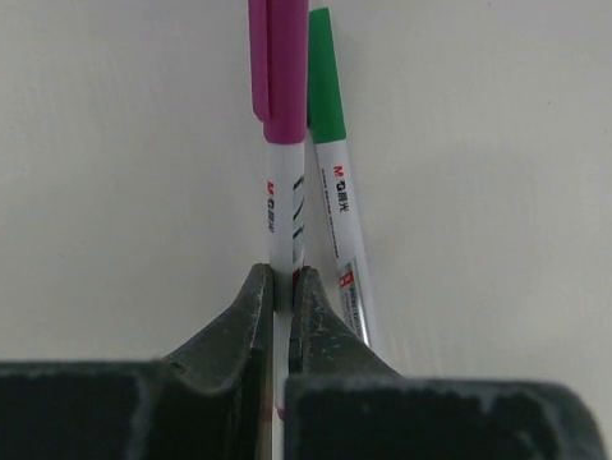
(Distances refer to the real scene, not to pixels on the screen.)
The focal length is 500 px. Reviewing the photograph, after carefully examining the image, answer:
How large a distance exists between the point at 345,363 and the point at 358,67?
0.395 feet

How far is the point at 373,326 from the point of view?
0.175 meters

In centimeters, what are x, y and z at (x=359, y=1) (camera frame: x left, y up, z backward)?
(-1.8, 7.8, -16.8)

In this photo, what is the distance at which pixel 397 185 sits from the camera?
0.590ft

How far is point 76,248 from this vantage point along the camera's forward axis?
0.155 m

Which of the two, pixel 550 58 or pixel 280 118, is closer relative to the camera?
pixel 280 118

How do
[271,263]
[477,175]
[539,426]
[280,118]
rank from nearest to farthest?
1. [539,426]
2. [280,118]
3. [271,263]
4. [477,175]

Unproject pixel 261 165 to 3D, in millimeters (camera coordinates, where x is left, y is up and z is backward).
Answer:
(15, 21, -166)

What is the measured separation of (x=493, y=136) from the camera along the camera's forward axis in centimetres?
18.8

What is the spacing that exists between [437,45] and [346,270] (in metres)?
0.087

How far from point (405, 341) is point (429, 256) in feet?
0.109

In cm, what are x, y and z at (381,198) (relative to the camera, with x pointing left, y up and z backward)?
(-2.7, 1.1, -17.9)

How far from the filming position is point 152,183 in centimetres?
15.8

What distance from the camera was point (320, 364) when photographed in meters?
0.078

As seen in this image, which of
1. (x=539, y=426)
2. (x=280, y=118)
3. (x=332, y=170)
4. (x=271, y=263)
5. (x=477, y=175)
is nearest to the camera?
(x=539, y=426)

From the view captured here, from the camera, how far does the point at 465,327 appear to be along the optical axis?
194 mm

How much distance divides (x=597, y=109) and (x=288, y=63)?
0.154m

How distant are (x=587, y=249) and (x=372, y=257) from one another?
9.6 centimetres

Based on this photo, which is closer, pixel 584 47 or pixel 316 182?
pixel 316 182

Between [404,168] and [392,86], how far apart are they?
0.096 ft

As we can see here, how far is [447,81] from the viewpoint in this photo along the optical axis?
18.0 cm

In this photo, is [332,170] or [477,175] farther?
[477,175]

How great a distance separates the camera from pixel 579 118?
19.7 centimetres
